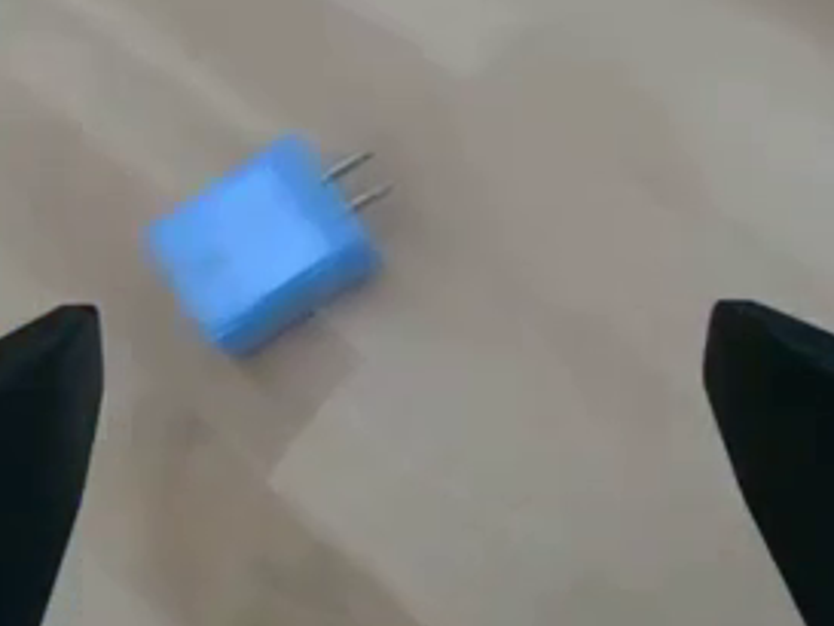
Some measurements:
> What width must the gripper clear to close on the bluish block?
approximately 5.5 centimeters
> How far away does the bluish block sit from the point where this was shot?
approximately 29.2 centimeters
